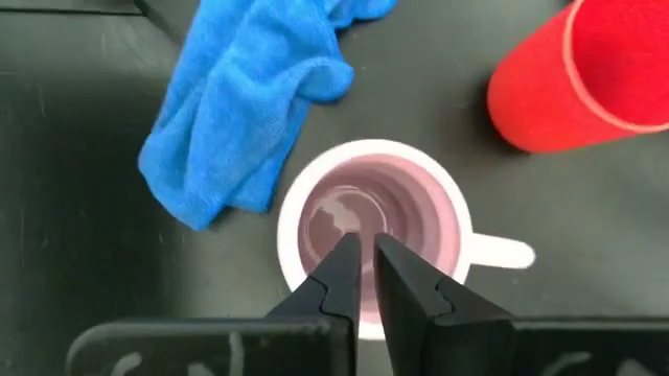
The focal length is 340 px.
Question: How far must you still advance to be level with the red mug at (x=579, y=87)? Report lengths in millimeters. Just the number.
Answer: 87

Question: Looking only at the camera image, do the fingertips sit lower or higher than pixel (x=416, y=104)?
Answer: lower

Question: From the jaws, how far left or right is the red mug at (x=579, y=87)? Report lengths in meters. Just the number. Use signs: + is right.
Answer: 0.116

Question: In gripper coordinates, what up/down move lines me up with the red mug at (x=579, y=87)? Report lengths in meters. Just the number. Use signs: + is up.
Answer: 0.047

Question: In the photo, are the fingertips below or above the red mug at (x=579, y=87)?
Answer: below

